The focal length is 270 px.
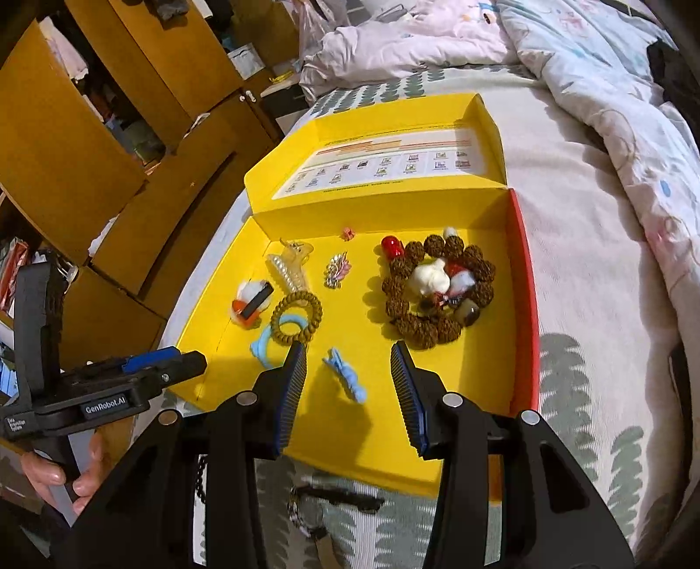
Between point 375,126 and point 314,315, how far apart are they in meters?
0.376

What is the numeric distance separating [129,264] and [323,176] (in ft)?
2.516

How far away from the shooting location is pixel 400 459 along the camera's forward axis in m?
0.161

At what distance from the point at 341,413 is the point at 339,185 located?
0.814ft

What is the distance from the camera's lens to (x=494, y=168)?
23.9 cm

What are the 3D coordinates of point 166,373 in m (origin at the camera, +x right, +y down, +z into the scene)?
(-0.118, 0.060, 0.143)

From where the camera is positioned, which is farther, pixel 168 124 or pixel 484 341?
pixel 168 124

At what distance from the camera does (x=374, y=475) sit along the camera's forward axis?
0.523 ft

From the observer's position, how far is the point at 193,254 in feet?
3.226

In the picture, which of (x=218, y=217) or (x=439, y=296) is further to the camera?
(x=218, y=217)

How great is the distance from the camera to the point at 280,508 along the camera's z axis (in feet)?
0.579

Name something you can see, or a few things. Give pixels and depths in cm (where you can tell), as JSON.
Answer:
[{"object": "watch", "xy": [310, 517]}, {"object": "blue clip", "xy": [346, 380], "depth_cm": 20.1}]

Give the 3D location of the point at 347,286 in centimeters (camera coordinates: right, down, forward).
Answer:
(0.2, 0.5, 27.7)

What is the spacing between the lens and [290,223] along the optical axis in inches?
13.58

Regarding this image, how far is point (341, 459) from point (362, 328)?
115 mm

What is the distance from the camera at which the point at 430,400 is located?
0.073 metres

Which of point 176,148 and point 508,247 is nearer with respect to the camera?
point 508,247

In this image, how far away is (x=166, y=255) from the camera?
33.77 inches
